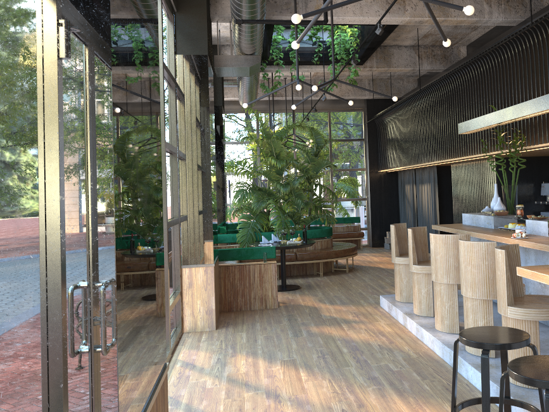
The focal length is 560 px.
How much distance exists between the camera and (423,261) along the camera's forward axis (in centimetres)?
651

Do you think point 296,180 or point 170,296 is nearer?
point 170,296

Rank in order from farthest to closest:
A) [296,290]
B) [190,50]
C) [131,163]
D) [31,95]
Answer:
1. [296,290]
2. [190,50]
3. [131,163]
4. [31,95]

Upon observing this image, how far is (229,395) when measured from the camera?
182 inches

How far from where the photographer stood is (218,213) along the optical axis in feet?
35.5

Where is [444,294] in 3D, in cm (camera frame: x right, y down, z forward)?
(168, 88, 547)

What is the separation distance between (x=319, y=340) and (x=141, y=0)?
446 centimetres

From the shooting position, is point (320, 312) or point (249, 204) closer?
point (320, 312)

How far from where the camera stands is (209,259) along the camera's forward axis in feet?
22.4

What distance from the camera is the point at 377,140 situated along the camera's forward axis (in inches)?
589

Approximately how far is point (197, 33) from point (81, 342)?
5.50m

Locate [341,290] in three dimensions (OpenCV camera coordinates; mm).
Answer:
(1073, 1334, 8971)

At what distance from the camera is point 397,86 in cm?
1431

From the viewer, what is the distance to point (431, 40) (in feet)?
34.6

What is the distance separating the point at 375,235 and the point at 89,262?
13.6 m

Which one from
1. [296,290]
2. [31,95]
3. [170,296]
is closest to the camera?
[31,95]

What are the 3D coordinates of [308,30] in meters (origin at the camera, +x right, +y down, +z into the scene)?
(0.22, -1.20, 3.77)

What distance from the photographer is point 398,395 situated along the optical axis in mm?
4354

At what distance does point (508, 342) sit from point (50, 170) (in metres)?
2.55

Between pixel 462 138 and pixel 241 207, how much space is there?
4868 mm

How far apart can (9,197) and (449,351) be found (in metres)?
4.13

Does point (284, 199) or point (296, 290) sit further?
point (284, 199)

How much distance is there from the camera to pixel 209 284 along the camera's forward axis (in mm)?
6836
